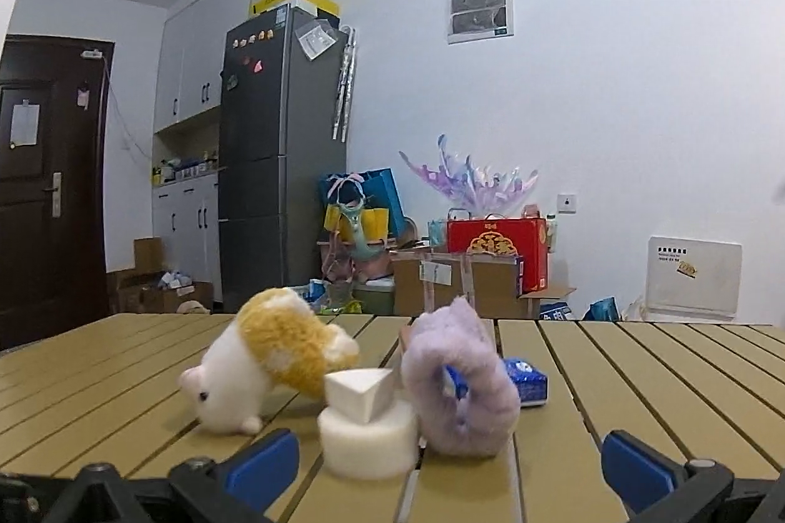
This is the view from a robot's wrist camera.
(1) Can you confirm whether the lilac cloth at (473, 427) is wider than 40 mm? Return a boolean.
Solution: true
(2) what's the camera-frame offset from the lilac cloth at (473, 427) to the blue tissue pack at (531, 382) (left/right, up/down, forward/back)? A rough figure will do.
Solution: right by 49 mm, then up by 15 mm, then forward by 89 mm
